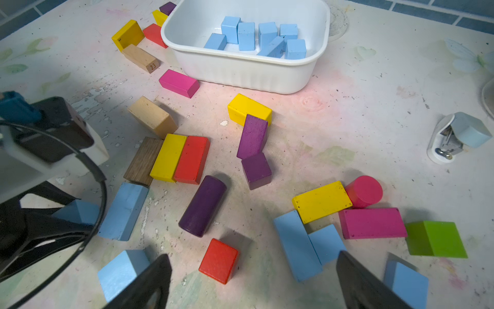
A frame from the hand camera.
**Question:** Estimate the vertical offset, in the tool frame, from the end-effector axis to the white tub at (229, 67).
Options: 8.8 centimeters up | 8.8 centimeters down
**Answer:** 8.8 centimeters up

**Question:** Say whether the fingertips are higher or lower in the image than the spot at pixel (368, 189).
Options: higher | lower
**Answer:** lower

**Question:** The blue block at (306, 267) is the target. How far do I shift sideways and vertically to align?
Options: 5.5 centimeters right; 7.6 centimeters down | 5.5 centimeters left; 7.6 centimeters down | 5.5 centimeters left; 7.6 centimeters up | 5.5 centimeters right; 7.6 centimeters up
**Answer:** 5.5 centimeters right; 7.6 centimeters down

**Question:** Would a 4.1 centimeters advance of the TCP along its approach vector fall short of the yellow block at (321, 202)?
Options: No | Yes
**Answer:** Yes

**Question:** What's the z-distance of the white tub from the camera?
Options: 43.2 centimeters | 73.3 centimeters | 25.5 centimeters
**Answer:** 25.5 centimeters

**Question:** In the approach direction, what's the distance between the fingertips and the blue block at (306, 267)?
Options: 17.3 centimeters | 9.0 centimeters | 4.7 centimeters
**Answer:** 4.7 centimeters

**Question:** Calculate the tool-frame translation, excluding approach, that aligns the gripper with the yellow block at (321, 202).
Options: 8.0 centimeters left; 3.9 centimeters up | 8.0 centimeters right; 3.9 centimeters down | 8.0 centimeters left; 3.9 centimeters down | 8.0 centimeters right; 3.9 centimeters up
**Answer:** 8.0 centimeters right; 3.9 centimeters down

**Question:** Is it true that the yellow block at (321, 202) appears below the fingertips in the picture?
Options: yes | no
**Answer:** no

